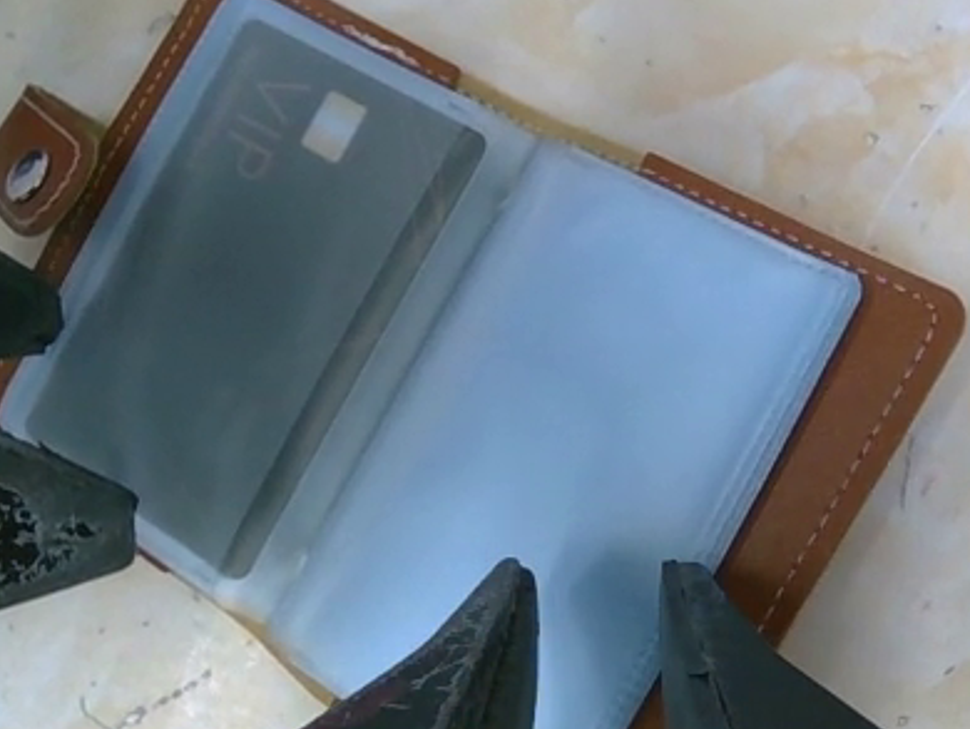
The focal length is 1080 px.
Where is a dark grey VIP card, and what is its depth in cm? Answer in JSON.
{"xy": [309, 180], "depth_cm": 18.5}
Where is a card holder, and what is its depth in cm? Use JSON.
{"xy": [844, 354], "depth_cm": 15.5}
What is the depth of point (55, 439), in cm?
19.2
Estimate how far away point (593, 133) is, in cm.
18.8
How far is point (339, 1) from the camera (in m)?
0.202
